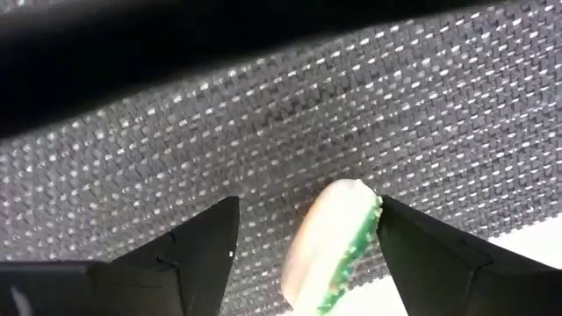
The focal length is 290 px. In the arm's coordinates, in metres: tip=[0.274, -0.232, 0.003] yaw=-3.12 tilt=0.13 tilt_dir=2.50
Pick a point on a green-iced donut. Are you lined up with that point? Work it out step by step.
Green-iced donut: at (332, 250)
Going straight down, the gripper lands at: (309, 210)
Offset right in the picture ~ 0.005 m
Offset up in the picture ~ -0.004 m
Picture right, in the arm's axes = (cos(yaw), sin(yaw)) = (cos(-3.12), sin(-3.12)) = (-1.000, -0.022)
Picture up, in the arm's axes = (-sin(yaw), cos(yaw)) = (0.022, -1.000)
Move = offset right * picture right + offset up * picture up = 0.005 * (-1.000, -0.022) + (-0.004) * (0.022, -1.000) = (-0.005, 0.004) m
Target = tip + move = (0.274, -0.232) + (-0.005, 0.004) = (0.269, -0.228) m
Distance to move = sqrt((-0.005)**2 + 0.004**2) = 0.006 m
Lined up (within 0.02 m)? 0.006 < 0.02, so yes
